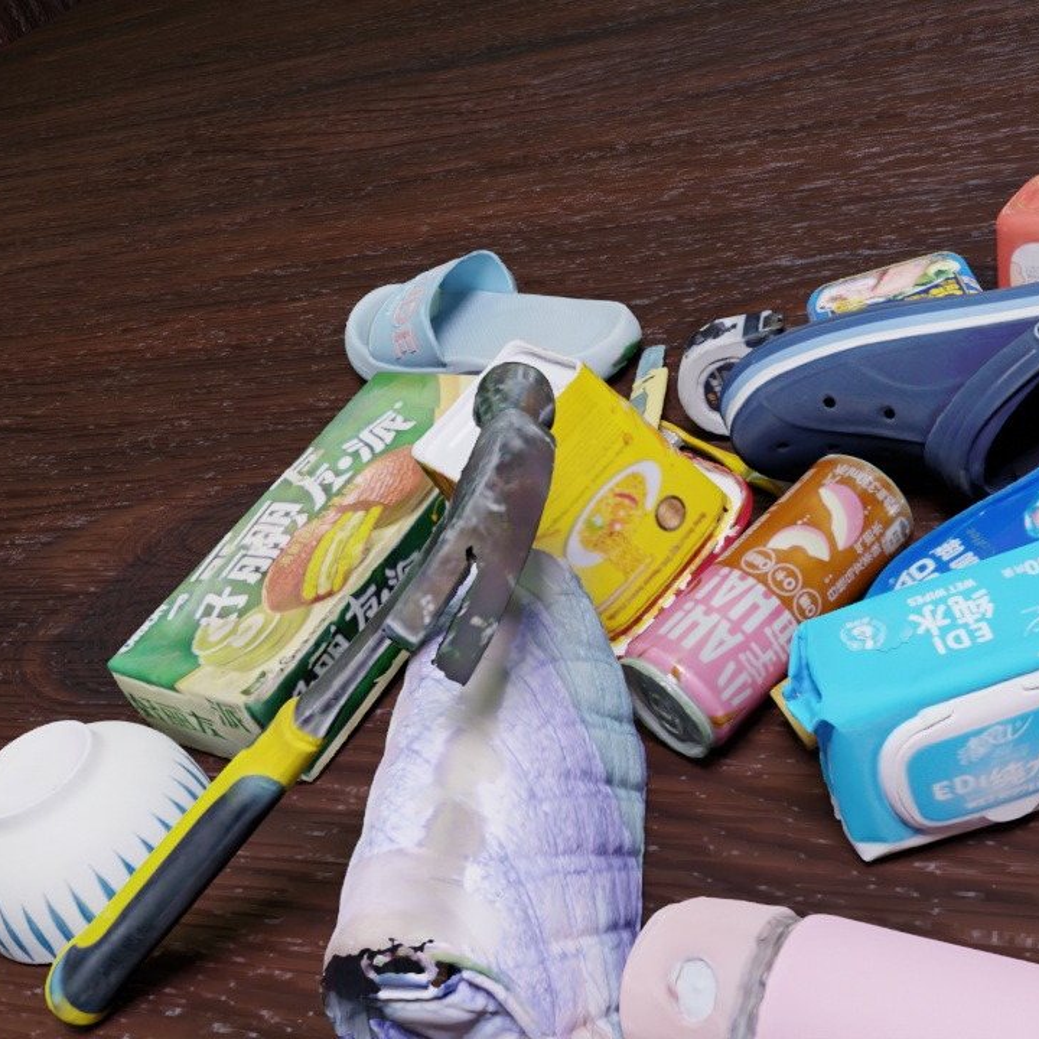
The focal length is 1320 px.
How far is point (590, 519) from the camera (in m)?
0.560
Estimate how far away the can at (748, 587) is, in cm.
58.3
